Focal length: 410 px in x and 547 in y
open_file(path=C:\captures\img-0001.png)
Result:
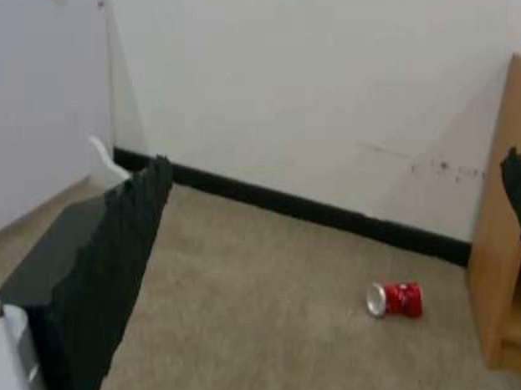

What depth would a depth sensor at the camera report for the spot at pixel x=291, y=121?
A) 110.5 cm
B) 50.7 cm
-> A
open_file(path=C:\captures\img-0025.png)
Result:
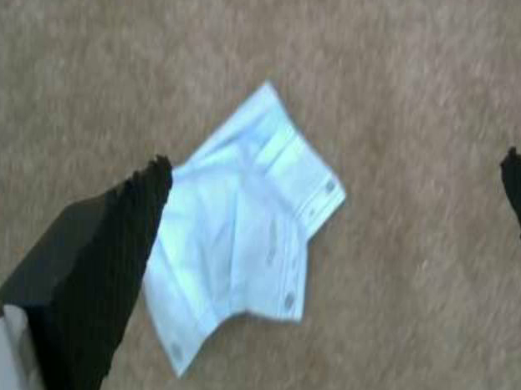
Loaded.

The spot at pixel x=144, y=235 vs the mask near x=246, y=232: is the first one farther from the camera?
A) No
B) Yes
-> A
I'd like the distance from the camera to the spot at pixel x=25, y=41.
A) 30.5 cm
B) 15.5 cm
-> A
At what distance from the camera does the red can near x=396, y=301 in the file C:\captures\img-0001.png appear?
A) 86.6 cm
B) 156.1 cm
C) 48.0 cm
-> A
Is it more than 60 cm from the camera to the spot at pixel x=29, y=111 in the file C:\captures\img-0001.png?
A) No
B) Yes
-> B
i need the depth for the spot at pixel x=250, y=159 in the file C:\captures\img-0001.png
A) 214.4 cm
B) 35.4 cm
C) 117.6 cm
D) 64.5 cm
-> C
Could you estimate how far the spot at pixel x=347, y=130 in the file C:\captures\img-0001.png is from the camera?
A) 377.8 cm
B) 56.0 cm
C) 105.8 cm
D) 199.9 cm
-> C
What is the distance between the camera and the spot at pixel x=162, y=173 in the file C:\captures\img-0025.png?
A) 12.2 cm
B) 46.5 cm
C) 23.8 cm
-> A
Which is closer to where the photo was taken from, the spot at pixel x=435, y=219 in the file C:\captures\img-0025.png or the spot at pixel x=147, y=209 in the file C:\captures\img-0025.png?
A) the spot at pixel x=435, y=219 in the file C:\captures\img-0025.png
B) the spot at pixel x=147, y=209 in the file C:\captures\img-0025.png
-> B
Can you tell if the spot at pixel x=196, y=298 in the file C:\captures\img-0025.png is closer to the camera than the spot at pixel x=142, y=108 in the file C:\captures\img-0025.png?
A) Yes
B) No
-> A
